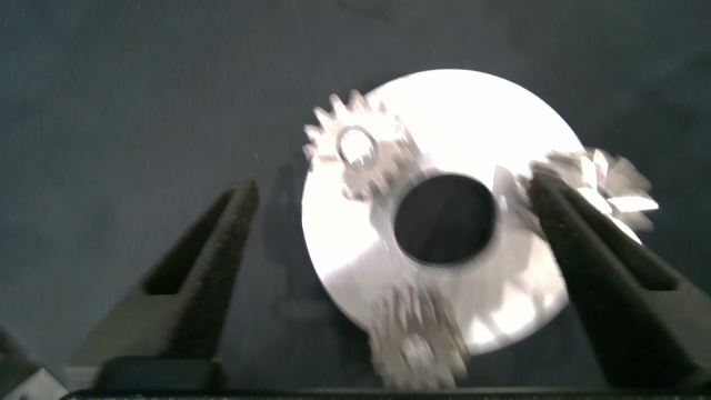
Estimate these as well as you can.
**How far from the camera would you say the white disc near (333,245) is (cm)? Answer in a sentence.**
The white disc near (333,245) sits about 17.6 cm away.

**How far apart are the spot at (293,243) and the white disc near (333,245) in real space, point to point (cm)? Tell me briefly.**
Roughly 2.6 cm in a straight line.

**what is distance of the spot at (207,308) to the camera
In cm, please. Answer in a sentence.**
The depth is 8.4 cm.

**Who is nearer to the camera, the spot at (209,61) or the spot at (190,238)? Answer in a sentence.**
The closer one is the spot at (190,238).

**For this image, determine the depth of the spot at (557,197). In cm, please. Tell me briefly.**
Estimated at 11.0 cm.

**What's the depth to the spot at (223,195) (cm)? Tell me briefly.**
10.9 cm.

